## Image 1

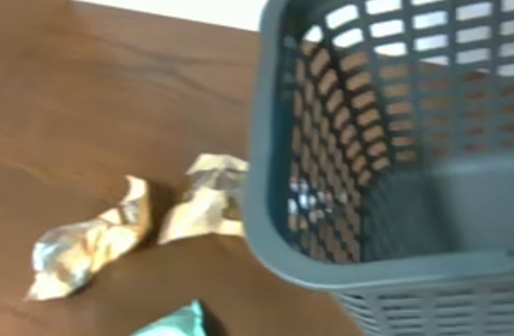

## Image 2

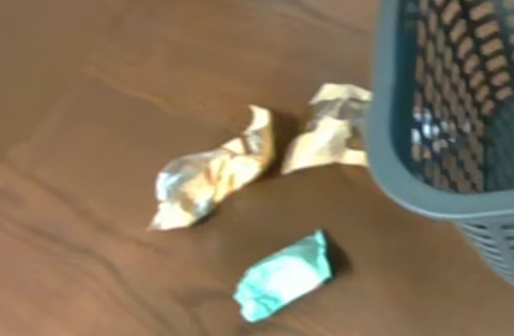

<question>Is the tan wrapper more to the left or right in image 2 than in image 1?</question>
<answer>Right.</answer>
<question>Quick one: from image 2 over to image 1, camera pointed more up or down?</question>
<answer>Up.</answer>
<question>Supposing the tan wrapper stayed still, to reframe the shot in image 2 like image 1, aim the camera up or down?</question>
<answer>Up.</answer>
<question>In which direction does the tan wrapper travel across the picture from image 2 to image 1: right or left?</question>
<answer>Left.</answer>
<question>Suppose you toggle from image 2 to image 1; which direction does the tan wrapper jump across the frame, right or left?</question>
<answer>Left.</answer>
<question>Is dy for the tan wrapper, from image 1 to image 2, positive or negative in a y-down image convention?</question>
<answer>Negative.</answer>
